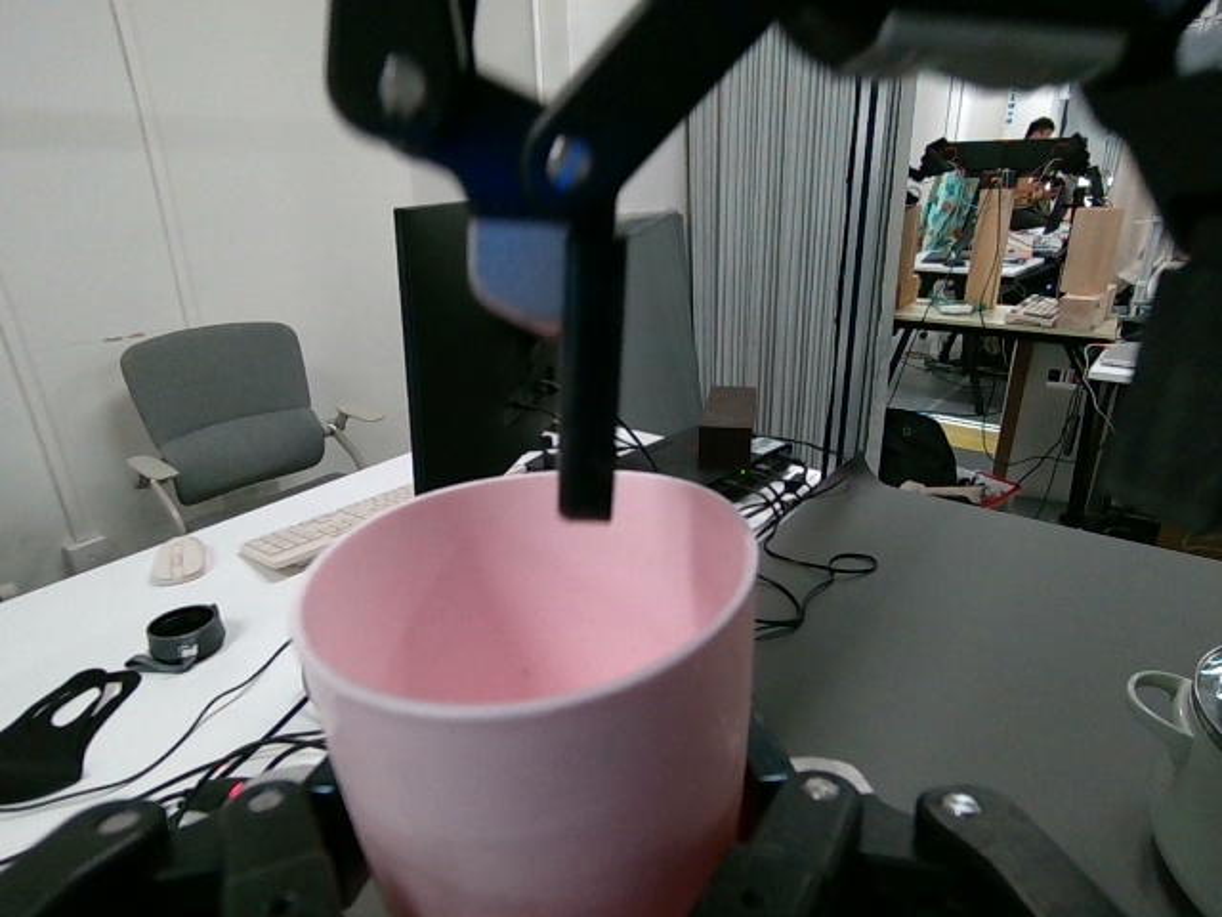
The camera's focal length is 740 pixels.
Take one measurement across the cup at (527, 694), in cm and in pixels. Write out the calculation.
True span ~ 6.0 cm
Opposite edges: (310, 694), (751, 694)
Span in the image = 751 - 310 = 441 px
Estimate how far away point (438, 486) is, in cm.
76.4
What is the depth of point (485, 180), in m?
0.115
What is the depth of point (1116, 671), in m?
0.748
